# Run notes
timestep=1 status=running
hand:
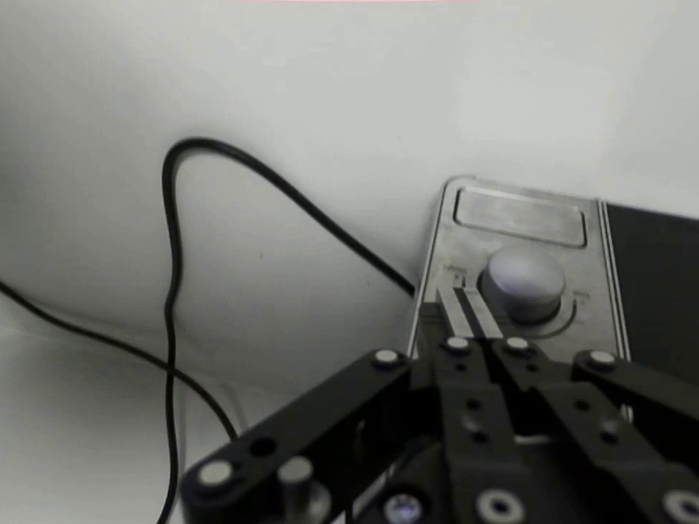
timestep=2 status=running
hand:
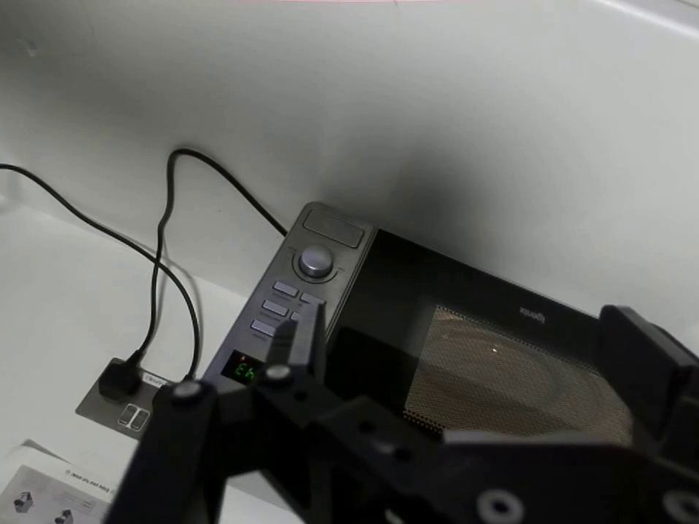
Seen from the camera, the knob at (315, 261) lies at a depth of 47cm.
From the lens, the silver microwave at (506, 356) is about 46cm away.
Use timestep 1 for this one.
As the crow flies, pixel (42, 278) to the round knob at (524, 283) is 45cm.
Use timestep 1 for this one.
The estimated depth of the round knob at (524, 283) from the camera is 19cm.
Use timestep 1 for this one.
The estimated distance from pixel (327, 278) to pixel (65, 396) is 33cm.
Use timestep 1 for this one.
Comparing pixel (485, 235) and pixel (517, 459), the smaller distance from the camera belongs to pixel (517, 459).
